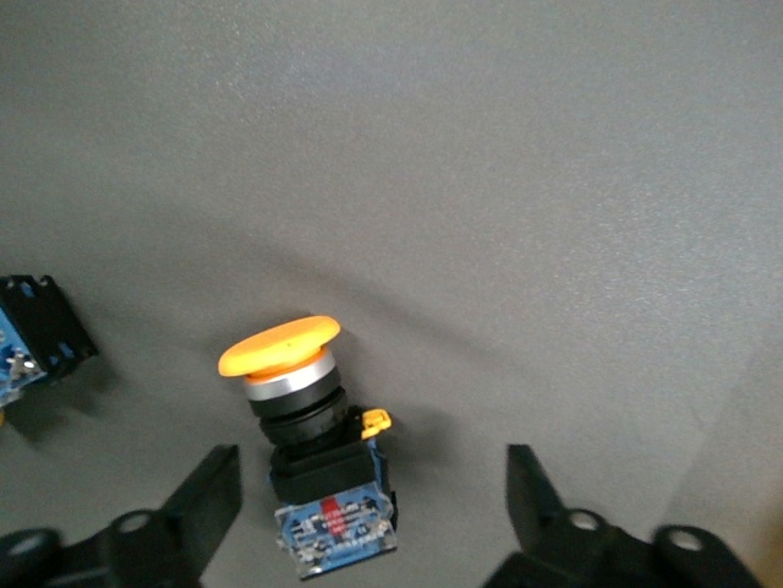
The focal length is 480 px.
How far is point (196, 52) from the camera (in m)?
0.159
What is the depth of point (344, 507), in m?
0.149
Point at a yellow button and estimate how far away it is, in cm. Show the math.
Position in the image: (267, 354)
Edges: (219, 372), (339, 327)
Span in the image = √((339 − 219)² + (372 − 327)²) = 128 px
Physical span ≈ 3.9 cm
Distance = focal length × physical span / span in the image = 480 × 3.9 / 128 = 14.6 cm
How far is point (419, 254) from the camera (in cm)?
17.0
